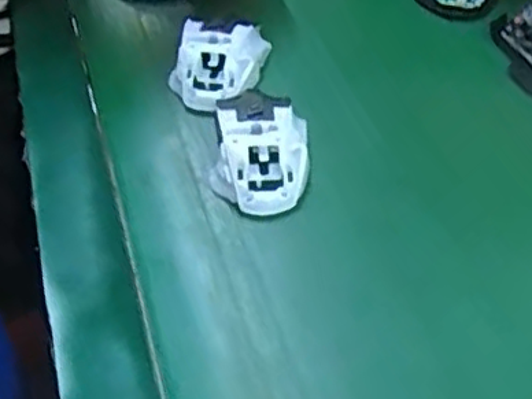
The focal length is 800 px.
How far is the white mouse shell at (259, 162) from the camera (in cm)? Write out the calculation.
Edge pixels: (257, 90), (257, 217)
Actual span ≈ 8.8 cm
Span in pixels = 217 - 90 = 127 px
Depth = focal length * actual span / span in pixels = 800 * 8.8 / 127 = 55.4 cm
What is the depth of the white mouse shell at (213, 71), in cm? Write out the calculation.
Edge pixels: (177, 52), (271, 52)
Actual span ≈ 7.4 cm
Span in pixels = 271 - 177 = 94 px
Depth = focal length * actual span / span in pixels = 800 * 7.4 / 94 = 63.0 cm
